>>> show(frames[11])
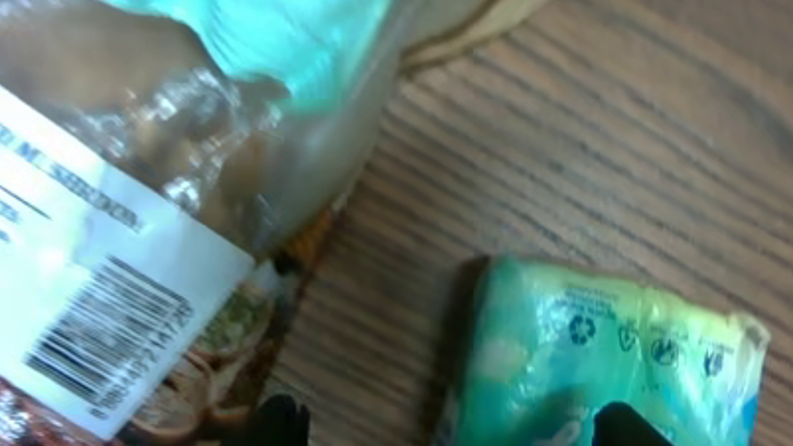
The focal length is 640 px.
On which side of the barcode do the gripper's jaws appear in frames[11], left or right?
right
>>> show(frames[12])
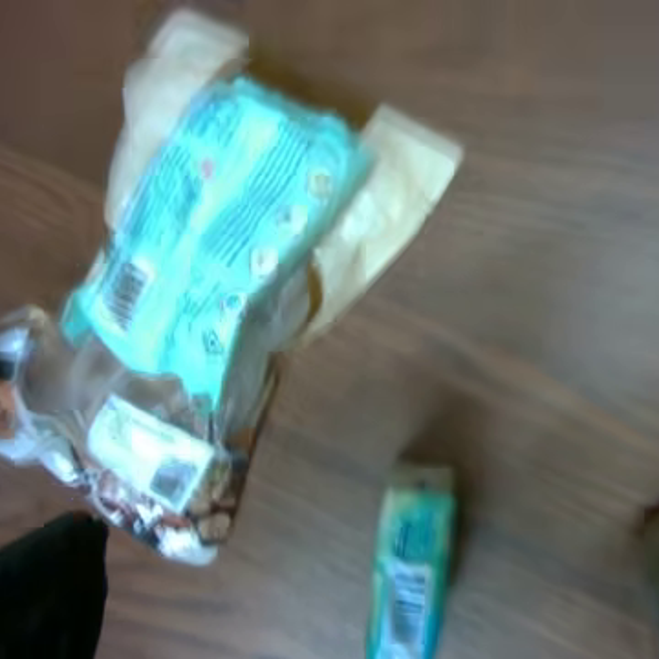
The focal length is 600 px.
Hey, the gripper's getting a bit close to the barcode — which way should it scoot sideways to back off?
right
